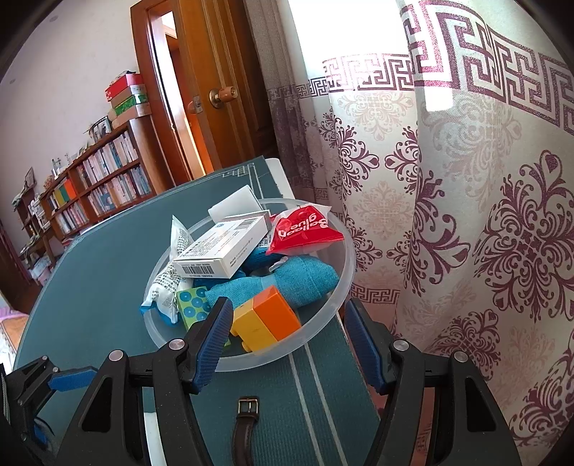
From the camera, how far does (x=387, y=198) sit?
11.21 inches

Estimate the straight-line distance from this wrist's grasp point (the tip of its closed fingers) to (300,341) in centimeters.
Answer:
3.0

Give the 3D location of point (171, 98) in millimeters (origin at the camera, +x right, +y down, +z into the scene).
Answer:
(-789, -988, 1118)

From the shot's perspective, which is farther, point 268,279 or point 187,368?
point 268,279

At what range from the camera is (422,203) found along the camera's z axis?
0.380ft

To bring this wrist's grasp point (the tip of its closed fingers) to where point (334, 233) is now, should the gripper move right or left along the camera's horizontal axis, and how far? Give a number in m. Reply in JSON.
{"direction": "right", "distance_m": 0.038}

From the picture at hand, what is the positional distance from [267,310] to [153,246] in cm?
30.7

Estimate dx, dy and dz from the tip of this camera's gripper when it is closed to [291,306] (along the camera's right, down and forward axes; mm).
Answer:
(2, 15, 43)

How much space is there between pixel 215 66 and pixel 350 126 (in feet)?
2.027

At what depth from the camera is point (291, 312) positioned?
0.140 metres

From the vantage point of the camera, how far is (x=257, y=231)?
0.698 feet

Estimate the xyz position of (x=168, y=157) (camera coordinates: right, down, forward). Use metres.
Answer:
(-0.817, -0.582, 1.283)

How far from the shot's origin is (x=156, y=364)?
61 mm

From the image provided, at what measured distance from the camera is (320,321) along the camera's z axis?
0.466ft

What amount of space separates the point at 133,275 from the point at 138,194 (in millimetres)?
1318

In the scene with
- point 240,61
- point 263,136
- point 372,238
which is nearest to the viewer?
point 372,238

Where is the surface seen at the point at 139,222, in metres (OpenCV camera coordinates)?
(-0.360, -0.048, 0.449)

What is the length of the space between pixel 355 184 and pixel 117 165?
1582 millimetres

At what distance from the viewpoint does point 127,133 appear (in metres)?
1.002

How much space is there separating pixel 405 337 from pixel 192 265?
0.210 m

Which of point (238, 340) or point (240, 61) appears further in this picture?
point (240, 61)

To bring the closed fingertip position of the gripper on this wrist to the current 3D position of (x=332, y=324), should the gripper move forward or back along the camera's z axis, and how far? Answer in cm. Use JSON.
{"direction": "forward", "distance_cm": 4.5}

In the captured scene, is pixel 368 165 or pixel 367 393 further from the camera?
pixel 368 165

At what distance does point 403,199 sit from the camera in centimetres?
27.7

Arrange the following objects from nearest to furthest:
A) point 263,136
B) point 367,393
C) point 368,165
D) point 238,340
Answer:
point 367,393
point 238,340
point 368,165
point 263,136

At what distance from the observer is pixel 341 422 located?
109mm

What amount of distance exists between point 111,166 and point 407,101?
170.4cm
